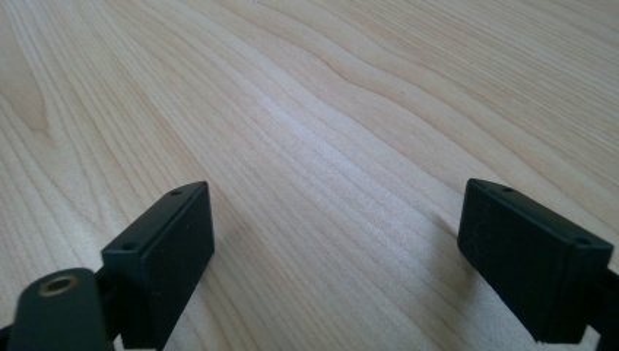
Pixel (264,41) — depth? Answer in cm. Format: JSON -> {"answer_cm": 15}
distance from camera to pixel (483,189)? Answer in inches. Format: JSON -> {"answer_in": 3}
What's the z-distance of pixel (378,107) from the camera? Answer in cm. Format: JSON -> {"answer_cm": 13}
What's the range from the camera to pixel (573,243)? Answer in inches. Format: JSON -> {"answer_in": 2}
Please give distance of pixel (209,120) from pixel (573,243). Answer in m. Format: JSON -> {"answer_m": 0.12}
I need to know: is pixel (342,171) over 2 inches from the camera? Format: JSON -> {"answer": true}
